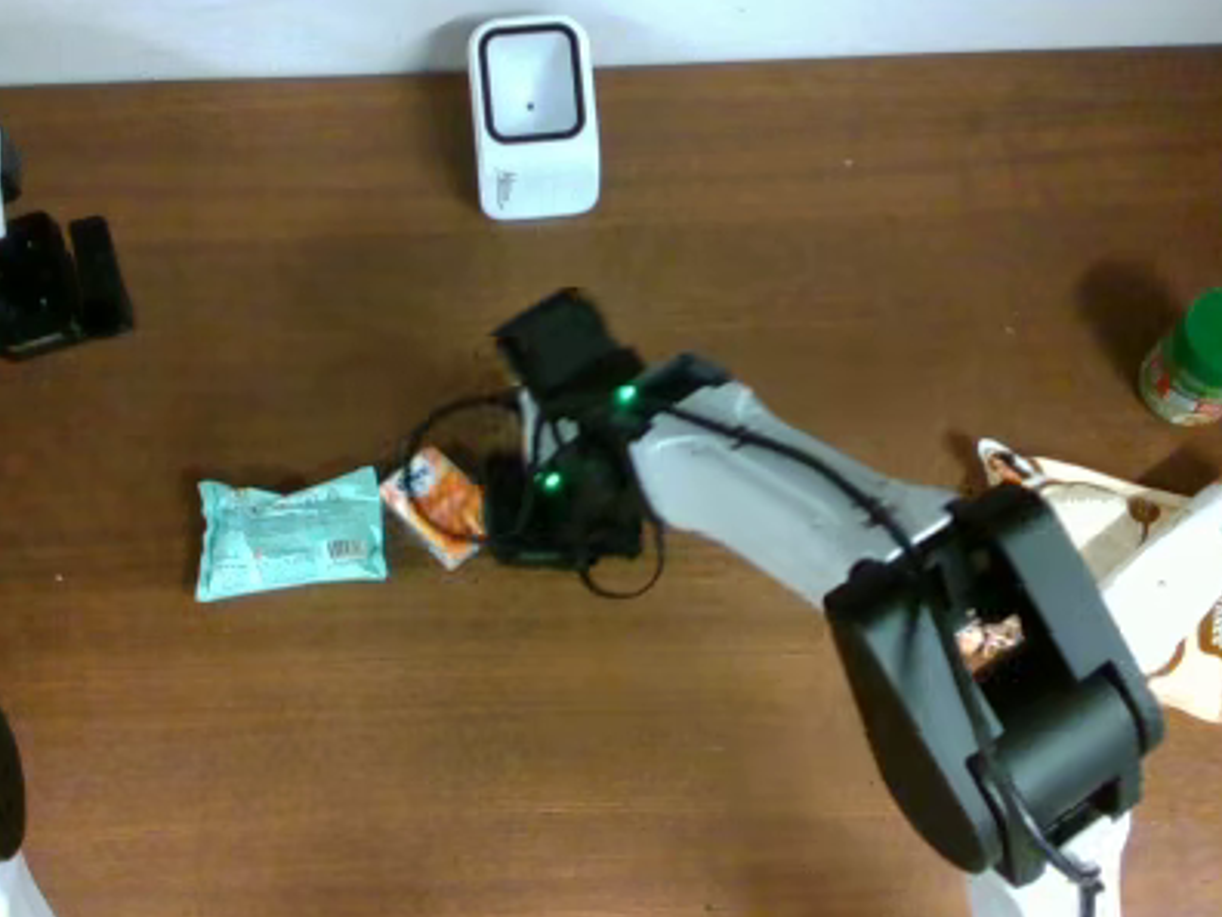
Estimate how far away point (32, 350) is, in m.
0.746
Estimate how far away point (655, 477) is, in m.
0.669
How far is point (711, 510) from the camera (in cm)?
64.4
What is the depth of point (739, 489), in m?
0.611
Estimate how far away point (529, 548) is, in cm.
84.6
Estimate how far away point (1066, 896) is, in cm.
56.6
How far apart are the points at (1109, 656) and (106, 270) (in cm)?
53.1
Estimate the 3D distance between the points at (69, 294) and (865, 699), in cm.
45.6
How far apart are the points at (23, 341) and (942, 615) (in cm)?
48.0
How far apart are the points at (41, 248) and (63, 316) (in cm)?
3.9
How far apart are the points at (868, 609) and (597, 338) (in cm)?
29.6
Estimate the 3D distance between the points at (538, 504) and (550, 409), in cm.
7.7
